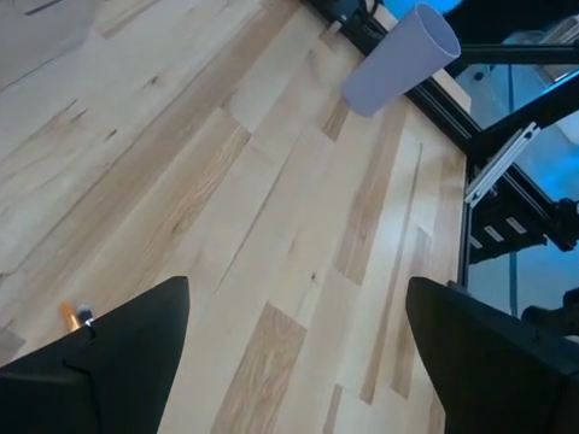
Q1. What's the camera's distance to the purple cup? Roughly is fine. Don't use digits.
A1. four hundred thirty-three millimetres

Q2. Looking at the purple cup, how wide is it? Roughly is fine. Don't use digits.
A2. sixty-seven millimetres

